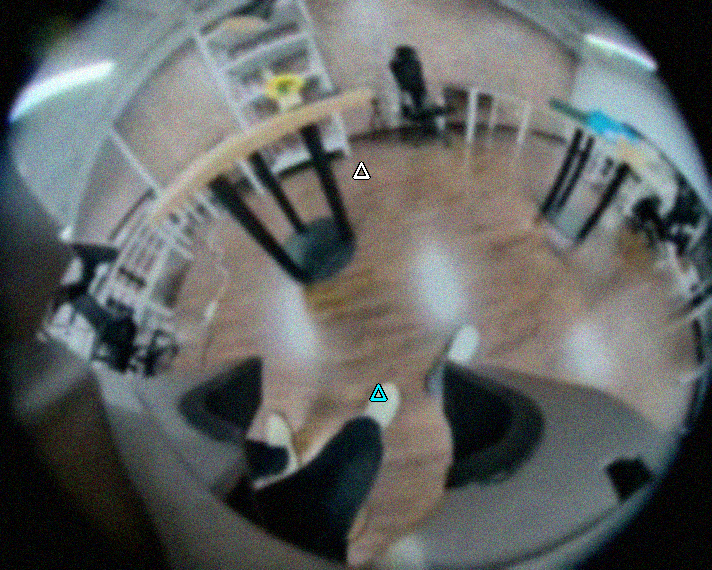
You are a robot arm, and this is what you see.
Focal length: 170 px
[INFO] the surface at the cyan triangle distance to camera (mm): 656
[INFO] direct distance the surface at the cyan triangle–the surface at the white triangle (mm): 1926
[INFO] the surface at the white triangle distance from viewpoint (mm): 1610
